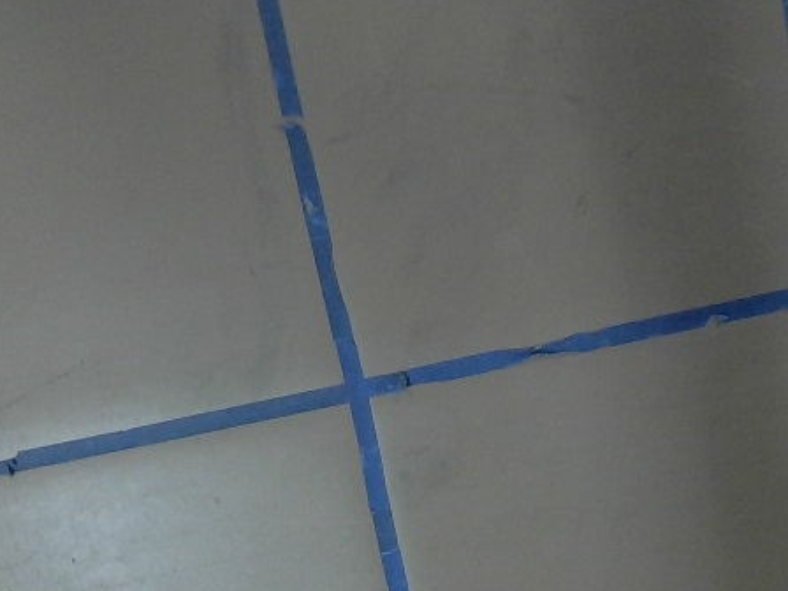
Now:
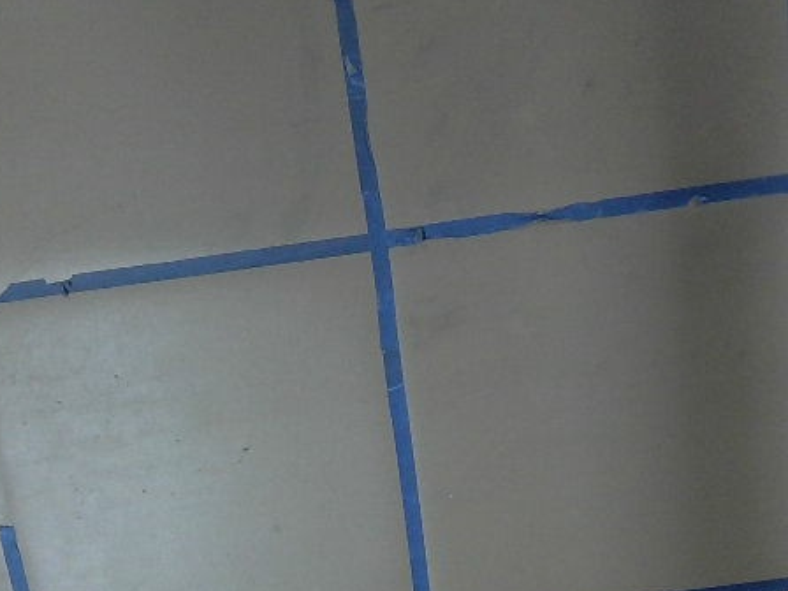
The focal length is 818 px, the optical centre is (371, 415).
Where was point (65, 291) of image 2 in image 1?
[11, 470]
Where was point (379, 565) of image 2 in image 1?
out of view
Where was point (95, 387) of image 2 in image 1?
[50, 574]
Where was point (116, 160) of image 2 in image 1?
[59, 324]
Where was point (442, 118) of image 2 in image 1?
[418, 252]
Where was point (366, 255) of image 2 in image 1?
[344, 408]
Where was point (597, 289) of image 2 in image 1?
[610, 426]
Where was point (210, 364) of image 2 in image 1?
[177, 540]
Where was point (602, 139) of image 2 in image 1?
[601, 261]
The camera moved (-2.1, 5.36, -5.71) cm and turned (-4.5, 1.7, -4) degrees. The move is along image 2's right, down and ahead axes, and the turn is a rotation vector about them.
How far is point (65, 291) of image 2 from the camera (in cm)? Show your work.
Match in image 1: (11, 470)
Lens distortion: small
Corrected for the turn = (11, 470) rotated by (4.5, -1.7, 4) degrees = (-19, 380)
Disparity in y = 380 - 291 = 89 px
Pixels from centre = 380 - 415 = -35 px
Depth = (focal length * move down - pixels from centre * move ahead) / disparity = (818 * 5.36 - (-35) * (-5.71)) / 89 = (4384.48 - 199.85) / 89 = 4184.63 / 89 = 47.0 cm
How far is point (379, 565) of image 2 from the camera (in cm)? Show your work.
Match in image 1: out of view, so can't triangulate
Depth ~ 50.7 cm
